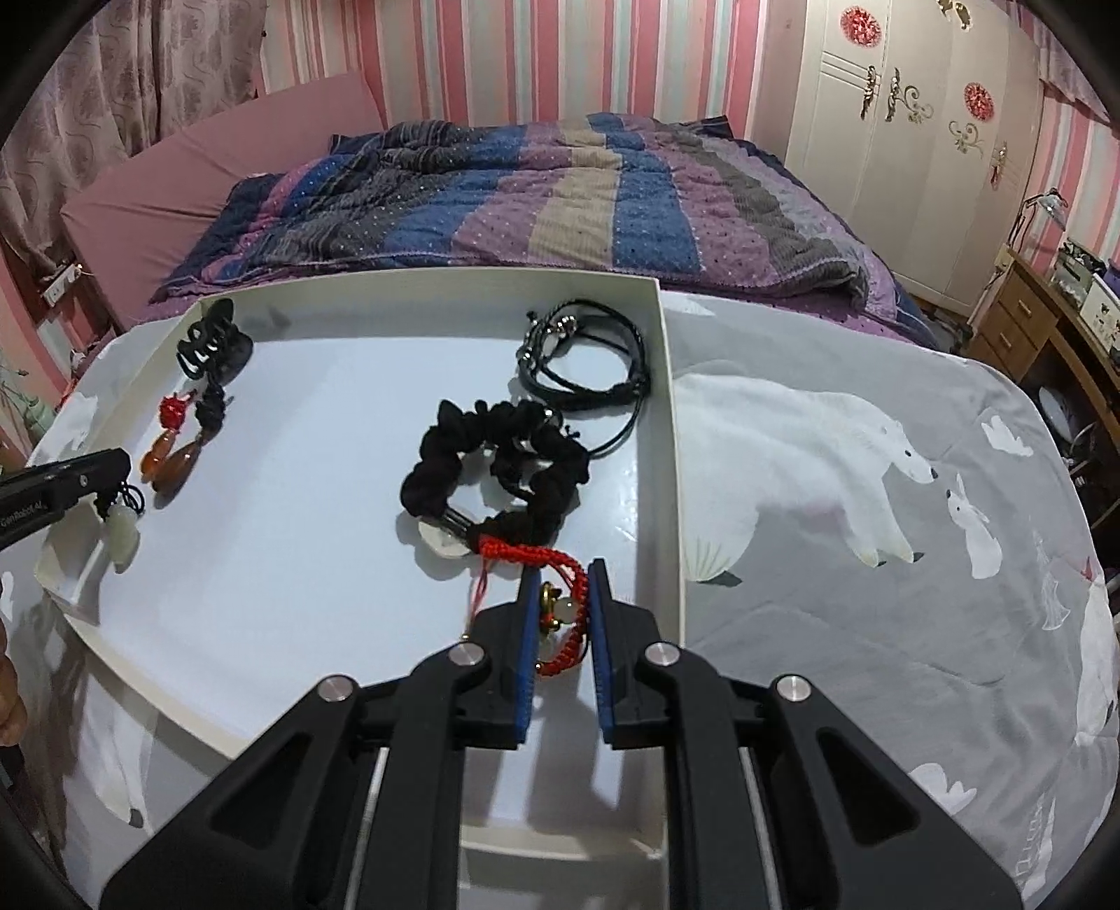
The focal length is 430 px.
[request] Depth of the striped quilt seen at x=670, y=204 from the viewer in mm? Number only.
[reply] 892
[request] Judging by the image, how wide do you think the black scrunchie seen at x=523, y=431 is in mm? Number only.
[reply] 62
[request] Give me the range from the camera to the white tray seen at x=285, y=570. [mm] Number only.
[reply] 149
